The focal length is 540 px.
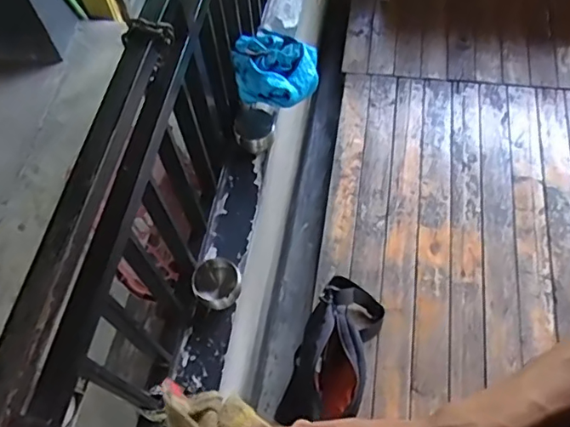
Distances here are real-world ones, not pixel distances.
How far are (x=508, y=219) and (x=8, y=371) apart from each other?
1.33 metres

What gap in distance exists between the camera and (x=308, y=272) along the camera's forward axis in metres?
1.62

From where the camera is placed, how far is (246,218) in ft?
3.93

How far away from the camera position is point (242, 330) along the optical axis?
1439 mm

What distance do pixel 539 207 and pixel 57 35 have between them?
2.05 meters

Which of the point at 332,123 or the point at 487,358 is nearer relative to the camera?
the point at 487,358

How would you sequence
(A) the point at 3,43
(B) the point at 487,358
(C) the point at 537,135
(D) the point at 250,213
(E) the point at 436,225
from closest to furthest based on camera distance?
(D) the point at 250,213 < (B) the point at 487,358 < (E) the point at 436,225 < (C) the point at 537,135 < (A) the point at 3,43

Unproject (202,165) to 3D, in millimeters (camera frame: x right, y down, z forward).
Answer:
(-167, -98, 1096)

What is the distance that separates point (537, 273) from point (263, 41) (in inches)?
36.80

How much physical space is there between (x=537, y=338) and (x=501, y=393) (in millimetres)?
1110

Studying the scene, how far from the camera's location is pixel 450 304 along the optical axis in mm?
1406

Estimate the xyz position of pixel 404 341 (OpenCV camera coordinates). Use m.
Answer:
(0.300, 0.322, 1.355)

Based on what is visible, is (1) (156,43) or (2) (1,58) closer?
(1) (156,43)

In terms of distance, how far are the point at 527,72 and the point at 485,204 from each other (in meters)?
0.49

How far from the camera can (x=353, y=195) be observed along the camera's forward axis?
155.2 cm

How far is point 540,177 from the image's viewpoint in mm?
1586

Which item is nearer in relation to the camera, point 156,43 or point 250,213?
point 156,43

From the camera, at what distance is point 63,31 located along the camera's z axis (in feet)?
7.80

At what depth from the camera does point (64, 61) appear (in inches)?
89.87

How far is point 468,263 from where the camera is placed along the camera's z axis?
1449 mm

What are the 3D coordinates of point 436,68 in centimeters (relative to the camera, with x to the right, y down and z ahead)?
(48.3, -46.4, 172.7)

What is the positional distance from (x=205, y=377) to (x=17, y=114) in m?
1.71

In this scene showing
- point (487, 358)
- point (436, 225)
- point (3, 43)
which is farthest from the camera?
point (3, 43)
